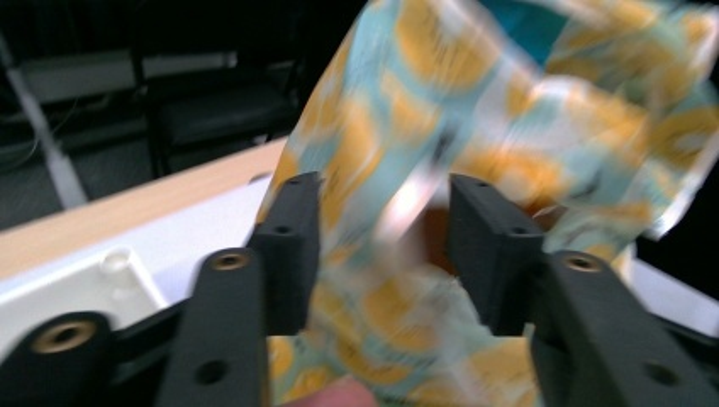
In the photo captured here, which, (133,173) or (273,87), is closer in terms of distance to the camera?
(273,87)

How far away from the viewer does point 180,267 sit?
33.8 centimetres

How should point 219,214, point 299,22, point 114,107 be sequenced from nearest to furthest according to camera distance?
point 219,214
point 299,22
point 114,107

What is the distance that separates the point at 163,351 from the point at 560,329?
0.071 m

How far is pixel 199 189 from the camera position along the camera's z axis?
1.458 ft

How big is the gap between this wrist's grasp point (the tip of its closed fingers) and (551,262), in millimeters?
49

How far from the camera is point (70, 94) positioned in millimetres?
1341

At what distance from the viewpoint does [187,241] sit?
0.363 meters

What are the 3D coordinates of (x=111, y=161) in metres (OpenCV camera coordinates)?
(-1.002, -0.169, 1.474)

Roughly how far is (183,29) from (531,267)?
924 mm

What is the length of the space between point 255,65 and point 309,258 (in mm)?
1338

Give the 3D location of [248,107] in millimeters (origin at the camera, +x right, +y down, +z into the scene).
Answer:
(-318, -276, 1053)

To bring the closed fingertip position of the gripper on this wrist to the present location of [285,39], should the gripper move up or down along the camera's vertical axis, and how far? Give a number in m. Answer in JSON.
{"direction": "up", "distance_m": 0.439}

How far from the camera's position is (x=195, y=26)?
2.654 feet

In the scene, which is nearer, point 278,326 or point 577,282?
point 577,282

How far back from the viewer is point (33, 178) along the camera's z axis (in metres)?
1.349

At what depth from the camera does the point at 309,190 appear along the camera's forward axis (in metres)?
0.100

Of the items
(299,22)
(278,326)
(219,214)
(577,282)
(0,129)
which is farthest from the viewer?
(0,129)

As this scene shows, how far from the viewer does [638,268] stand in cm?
39.5

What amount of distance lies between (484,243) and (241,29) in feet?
3.135

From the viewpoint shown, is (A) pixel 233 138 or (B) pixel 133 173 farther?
(B) pixel 133 173

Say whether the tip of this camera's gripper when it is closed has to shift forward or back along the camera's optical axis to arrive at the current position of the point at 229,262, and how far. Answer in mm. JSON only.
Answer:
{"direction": "back", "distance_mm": 36}

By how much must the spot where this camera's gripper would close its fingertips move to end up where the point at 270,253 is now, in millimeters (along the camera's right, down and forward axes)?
(-29, 9, -32)

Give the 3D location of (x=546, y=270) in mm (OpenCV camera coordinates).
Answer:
(37, 13, 72)

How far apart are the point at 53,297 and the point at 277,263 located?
0.228m

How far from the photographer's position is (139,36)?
2.529 feet

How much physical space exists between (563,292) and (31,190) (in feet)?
5.685
